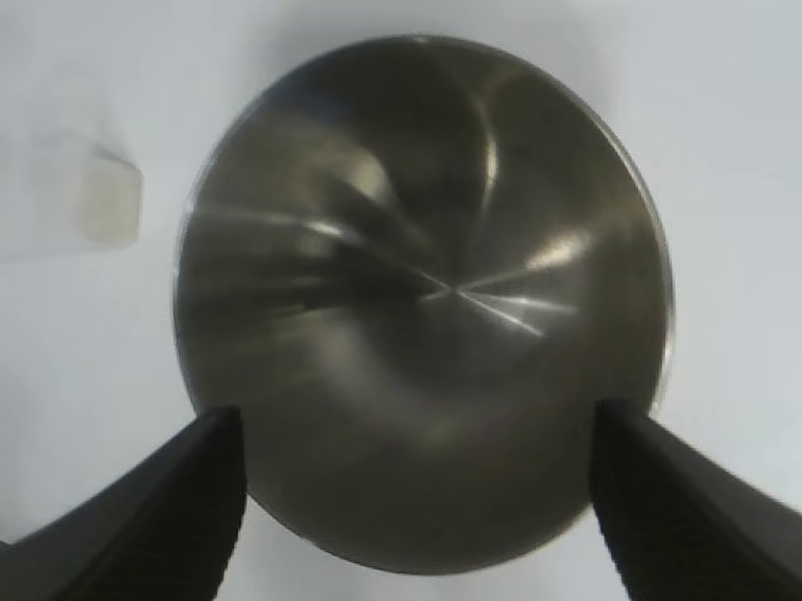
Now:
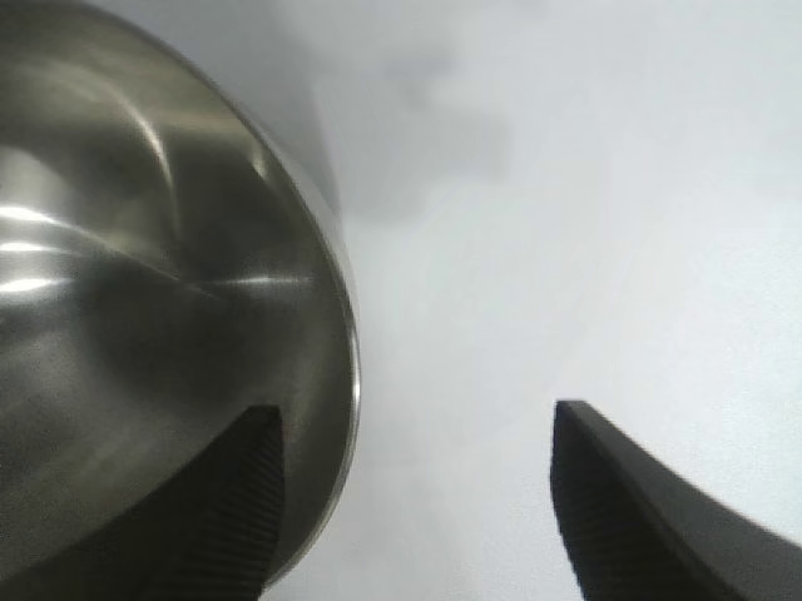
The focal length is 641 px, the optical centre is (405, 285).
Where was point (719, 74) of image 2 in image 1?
[730, 66]
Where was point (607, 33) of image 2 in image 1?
[635, 44]
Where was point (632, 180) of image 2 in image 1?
[665, 156]
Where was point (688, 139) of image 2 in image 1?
[710, 119]
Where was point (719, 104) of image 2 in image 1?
[733, 89]
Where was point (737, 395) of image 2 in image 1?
[781, 341]
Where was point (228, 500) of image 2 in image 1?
on the gripper
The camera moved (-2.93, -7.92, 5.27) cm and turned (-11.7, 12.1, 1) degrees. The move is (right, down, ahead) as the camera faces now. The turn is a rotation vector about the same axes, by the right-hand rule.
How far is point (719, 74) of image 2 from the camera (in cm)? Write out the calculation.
Same point in image 1: (730, 66)
Lens distortion: small
Without the rotation = (730, 66) rotated by (11.7, -12.1, -1) degrees = (591, -73)
Shift in y = -73 - 74 = -147 px
Pixels from centre = -73 - 285 = -358 px
Depth = (focal length · move down - pixels from centre · move ahead) / shift = (641 · (-7.92) - (-358) · 5.27) / (-147) = (-5076.72 - (-1886.66)) / (-147) = -3190.06 / (-147) = 21.7 cm
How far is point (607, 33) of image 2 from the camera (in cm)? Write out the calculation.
Same point in image 1: (635, 44)
Lens distortion: small
Without the rotation = (635, 44) rotated by (11.7, -12.1, -1) degrees = (501, -105)
Shift in y = -105 - 33 = -138 px
Pixels from centre = -105 - 285 = -390 px
Depth = (focal length · move down - pixels from centre · move ahead) / shift = (641 · (-7.92) - (-390) · 5.27) / (-138) = (-5076.72 - (-2055.3)) / (-138) = -3021.42 / (-138) = 21.9 cm
